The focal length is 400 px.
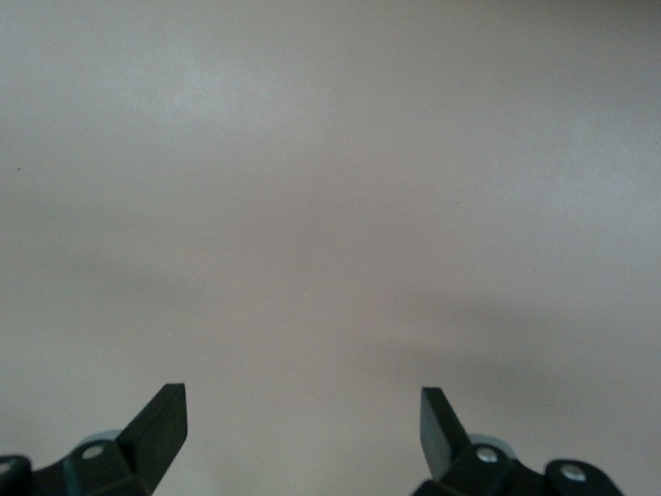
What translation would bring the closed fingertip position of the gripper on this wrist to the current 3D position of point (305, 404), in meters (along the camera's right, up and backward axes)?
(-0.027, -0.152, -0.380)

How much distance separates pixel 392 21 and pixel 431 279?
30.9 cm

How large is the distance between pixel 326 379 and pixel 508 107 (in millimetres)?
407

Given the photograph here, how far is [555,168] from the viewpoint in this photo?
1.545 feet

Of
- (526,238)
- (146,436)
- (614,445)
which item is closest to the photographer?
(146,436)

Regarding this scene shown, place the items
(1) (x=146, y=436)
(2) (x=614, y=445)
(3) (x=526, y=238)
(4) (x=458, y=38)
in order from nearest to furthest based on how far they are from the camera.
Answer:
(1) (x=146, y=436), (4) (x=458, y=38), (3) (x=526, y=238), (2) (x=614, y=445)

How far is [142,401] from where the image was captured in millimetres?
560

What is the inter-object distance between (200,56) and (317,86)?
0.146 meters

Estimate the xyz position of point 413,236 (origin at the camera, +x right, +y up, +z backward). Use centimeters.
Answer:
(10.0, 1.7, -49.5)

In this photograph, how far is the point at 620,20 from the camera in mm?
440

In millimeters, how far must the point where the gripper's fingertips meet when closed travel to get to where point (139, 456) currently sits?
67

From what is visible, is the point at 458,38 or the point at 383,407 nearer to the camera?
the point at 458,38

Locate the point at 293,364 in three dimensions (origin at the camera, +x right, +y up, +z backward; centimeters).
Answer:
(-5.3, -15.3, -53.5)

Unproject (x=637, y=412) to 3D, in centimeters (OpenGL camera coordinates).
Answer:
(39.4, -21.1, -51.3)

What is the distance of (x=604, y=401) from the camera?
0.513m

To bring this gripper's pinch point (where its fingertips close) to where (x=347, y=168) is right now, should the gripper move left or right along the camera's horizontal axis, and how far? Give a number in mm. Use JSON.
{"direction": "right", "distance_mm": 28}

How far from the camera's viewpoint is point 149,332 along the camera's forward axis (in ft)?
1.778

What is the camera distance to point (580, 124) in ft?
1.511

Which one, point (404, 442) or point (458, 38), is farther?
point (404, 442)

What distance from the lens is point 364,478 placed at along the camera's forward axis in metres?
0.556

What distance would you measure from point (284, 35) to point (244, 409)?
1.592 ft

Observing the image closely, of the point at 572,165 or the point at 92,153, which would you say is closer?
the point at 572,165

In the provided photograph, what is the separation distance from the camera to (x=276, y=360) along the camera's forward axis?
536mm

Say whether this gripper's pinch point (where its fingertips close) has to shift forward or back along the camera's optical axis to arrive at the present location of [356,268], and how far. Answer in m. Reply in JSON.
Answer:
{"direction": "forward", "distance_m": 0.343}

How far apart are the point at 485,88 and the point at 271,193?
11.14 inches

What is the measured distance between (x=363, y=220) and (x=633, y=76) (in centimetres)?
34.6

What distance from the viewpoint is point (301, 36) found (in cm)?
46.5
